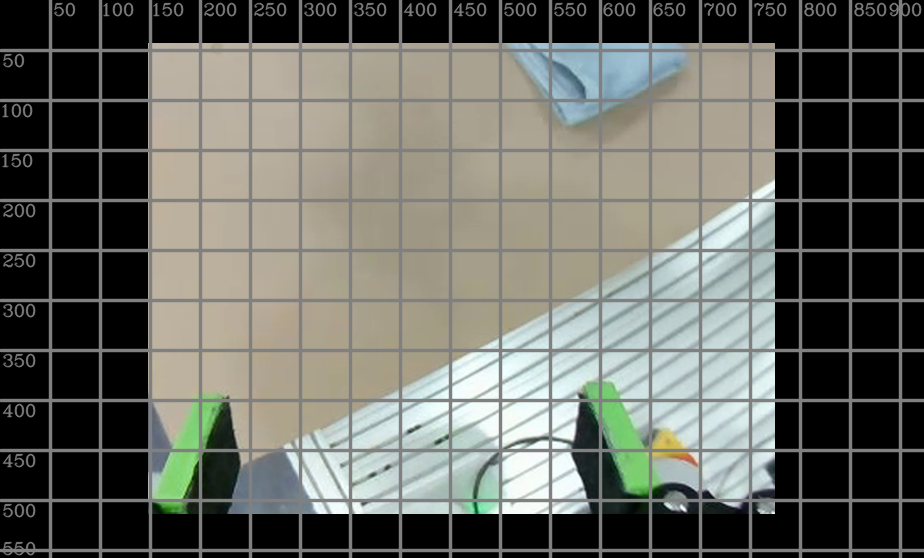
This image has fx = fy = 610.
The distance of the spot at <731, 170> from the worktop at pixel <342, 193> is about 46.9 cm.
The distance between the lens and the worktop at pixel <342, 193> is 69.4 cm.
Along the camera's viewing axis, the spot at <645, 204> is 68.4 cm out.
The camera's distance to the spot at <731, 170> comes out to 68.7 cm.
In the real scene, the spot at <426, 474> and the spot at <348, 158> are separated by 42.0 cm, point to point.
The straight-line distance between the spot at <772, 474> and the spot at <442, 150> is 59.8 cm.
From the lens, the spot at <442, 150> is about 69.7 cm away.
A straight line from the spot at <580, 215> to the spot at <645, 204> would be 8.0 cm long.
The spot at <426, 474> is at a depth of 78.8 cm.
